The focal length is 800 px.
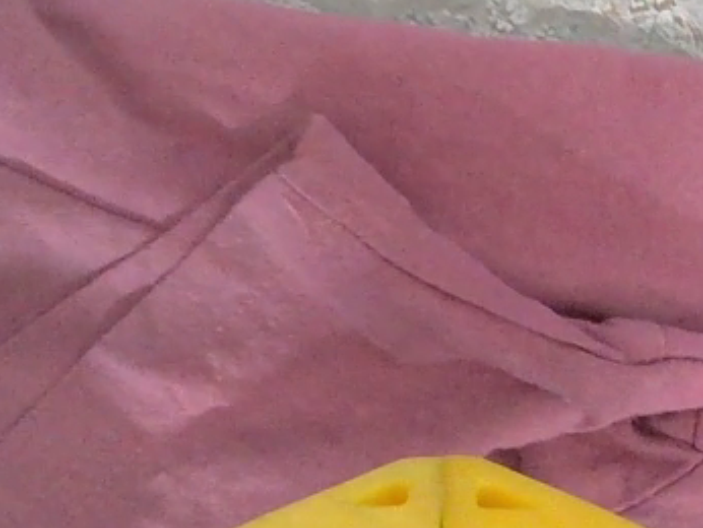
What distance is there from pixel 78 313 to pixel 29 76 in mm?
45

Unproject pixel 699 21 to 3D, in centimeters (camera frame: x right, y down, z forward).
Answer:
(8.1, -5.6, 17.4)

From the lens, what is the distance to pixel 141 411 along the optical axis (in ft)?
0.520

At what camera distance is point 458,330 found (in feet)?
0.470

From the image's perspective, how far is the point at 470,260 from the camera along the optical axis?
0.142m

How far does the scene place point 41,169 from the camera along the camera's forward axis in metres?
0.151

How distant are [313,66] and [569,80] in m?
0.052

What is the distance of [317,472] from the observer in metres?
0.155

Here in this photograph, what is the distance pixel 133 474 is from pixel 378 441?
0.047 meters

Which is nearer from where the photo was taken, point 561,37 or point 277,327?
point 277,327

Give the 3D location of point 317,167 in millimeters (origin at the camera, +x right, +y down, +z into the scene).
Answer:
(-6, -17, 139)

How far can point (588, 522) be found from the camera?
7.4cm

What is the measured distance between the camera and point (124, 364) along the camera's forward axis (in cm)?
15.7

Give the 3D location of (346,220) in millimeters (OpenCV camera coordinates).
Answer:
(-1, -8, 142)

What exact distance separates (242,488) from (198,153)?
0.064 metres

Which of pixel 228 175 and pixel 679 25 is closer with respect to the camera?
pixel 228 175

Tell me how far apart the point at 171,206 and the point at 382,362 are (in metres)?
0.049

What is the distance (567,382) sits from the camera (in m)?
0.143

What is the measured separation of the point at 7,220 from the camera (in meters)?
0.154

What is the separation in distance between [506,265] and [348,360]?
0.036m
